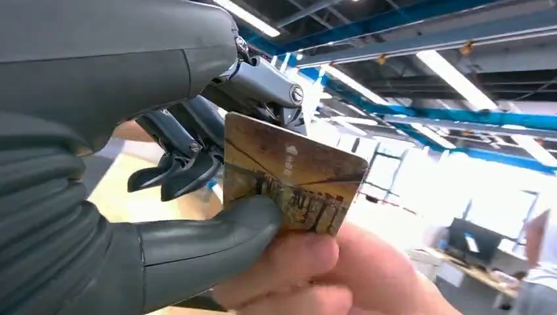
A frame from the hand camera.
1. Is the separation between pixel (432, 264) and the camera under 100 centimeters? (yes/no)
yes
